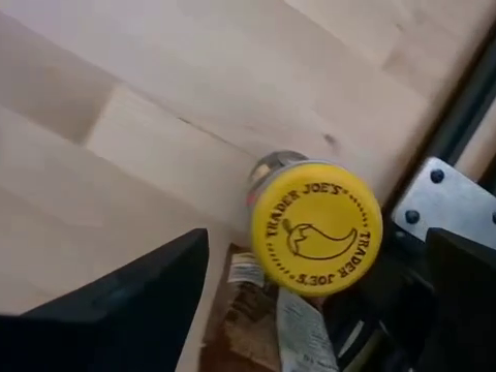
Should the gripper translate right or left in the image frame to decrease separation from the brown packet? left
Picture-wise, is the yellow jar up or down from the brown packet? up
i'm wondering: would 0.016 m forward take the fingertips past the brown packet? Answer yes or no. No.
